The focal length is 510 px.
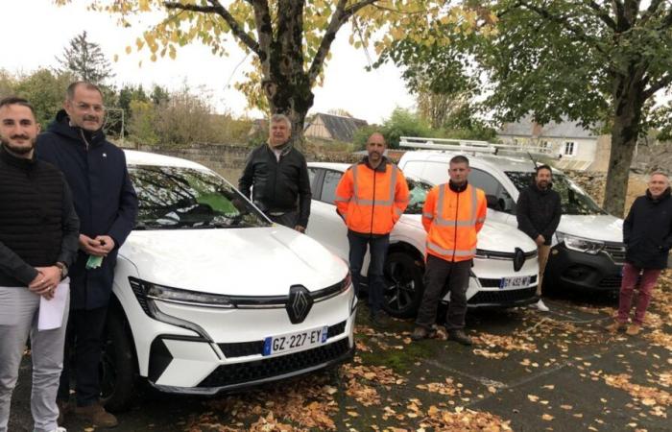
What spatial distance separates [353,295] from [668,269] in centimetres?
851

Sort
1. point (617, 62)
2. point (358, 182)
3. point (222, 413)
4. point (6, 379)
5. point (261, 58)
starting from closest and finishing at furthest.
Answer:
point (6, 379) < point (222, 413) < point (358, 182) < point (261, 58) < point (617, 62)

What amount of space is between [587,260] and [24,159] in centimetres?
603

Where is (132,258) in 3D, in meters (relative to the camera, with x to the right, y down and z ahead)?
(-1.25, 0.26, 3.13)

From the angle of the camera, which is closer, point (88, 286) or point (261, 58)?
point (88, 286)

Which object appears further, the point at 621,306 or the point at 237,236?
the point at 621,306

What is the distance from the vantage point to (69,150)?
2.96 m

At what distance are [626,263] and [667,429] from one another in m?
2.43

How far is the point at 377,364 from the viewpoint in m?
4.36

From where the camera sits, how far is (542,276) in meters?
6.53

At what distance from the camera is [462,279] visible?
489 centimetres

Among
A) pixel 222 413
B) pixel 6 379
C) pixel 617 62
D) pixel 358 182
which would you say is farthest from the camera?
pixel 617 62

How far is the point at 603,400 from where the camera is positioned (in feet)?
13.3

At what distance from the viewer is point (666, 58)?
7426 millimetres

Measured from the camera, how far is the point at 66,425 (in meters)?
3.07

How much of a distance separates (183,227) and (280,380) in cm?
138

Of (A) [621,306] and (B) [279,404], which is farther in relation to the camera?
(A) [621,306]

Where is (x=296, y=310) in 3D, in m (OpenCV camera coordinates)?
(-0.25, 0.58, 3.16)

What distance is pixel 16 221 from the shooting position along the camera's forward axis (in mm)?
2547

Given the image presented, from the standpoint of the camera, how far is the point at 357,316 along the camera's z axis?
17.9 feet

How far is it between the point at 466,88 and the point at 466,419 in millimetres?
9216

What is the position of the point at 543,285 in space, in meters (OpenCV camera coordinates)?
(2.82, 0.94, 6.93)

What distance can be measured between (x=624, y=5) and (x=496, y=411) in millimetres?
8937
